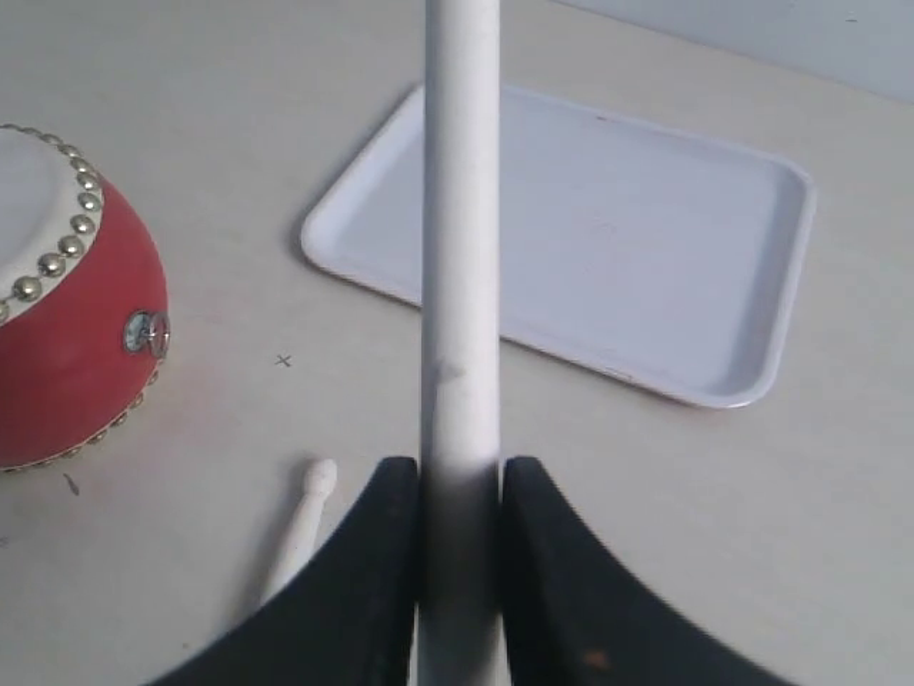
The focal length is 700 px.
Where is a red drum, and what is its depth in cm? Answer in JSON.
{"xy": [64, 336], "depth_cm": 27.7}
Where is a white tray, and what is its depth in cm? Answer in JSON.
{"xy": [643, 243], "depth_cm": 41.2}
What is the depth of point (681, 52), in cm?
54.2
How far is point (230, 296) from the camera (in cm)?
39.3
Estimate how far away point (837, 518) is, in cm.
31.0
